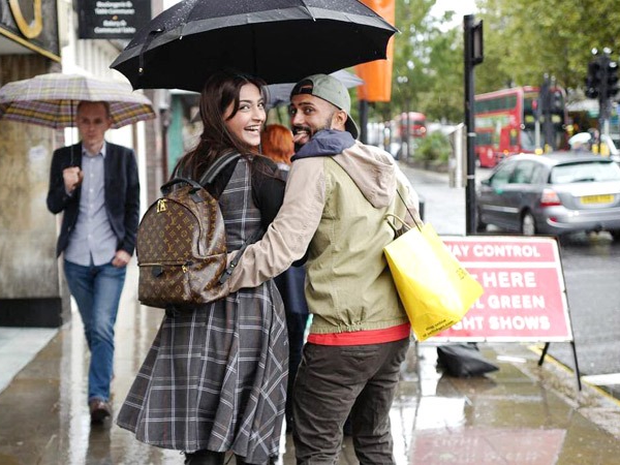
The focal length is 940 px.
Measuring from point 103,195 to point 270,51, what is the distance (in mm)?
1958

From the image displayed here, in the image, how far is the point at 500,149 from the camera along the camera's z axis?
45635 mm

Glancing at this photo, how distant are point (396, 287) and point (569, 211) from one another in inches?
505

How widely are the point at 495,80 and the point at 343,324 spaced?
59799 millimetres

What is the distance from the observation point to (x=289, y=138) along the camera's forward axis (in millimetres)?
5789

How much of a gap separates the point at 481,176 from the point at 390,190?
127 feet

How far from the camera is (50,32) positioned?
8076mm

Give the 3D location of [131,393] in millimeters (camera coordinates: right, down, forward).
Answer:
(-643, 580, 3378)

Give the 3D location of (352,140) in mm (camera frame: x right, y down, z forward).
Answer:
(151, -325, 3294)

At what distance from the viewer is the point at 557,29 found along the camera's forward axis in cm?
3476

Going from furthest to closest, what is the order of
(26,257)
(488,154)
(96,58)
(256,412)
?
(488,154) → (96,58) → (26,257) → (256,412)

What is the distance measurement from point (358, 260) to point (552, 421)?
2925mm

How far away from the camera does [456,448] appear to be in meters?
5.11

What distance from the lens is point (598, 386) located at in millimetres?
6661

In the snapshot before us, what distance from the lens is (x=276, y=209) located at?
3.23 meters

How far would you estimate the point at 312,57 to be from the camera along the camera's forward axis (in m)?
4.20

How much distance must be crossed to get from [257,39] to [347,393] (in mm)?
1618

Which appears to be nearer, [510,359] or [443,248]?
[443,248]

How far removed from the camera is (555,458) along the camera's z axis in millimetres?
4947

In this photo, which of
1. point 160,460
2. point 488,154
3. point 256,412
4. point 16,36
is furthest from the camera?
point 488,154

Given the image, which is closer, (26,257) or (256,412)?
(256,412)

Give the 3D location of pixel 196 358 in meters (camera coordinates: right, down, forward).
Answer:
(-0.38, 0.42, 3.17)

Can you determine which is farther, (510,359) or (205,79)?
(510,359)
